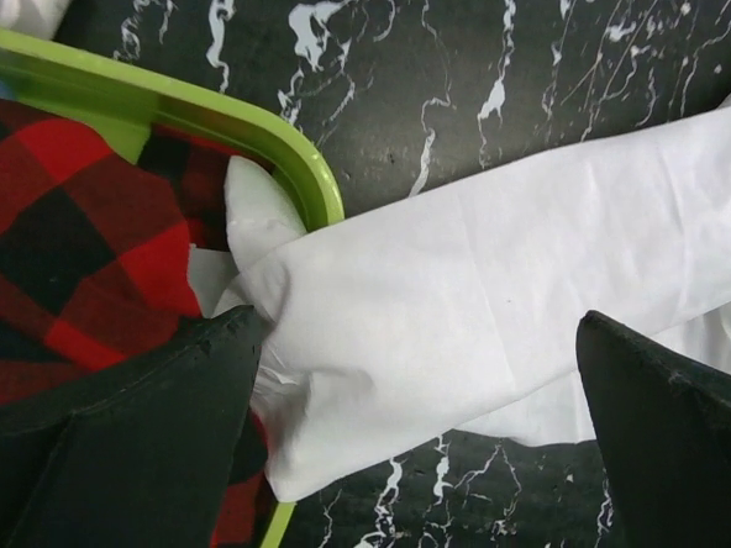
[INFO] gripper advance to level with the fabric seen at 640,226: 4.4 inches
[INFO] the fabric seen at 640,226 left-right offset: 4.6 inches to the right
[INFO] side offset the cloth seen at 51,238: 5.5 inches to the left
[INFO] distance from camera to the cloth seen at 51,238: 7.9 inches
